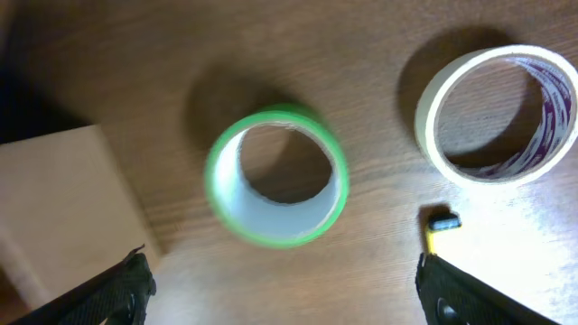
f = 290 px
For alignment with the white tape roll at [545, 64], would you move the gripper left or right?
right
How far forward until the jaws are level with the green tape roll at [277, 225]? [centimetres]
about 10 centimetres
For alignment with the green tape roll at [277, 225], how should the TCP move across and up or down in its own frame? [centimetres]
left: 1 centimetre, down: 6 centimetres
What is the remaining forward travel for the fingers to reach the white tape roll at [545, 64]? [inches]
about 4 inches
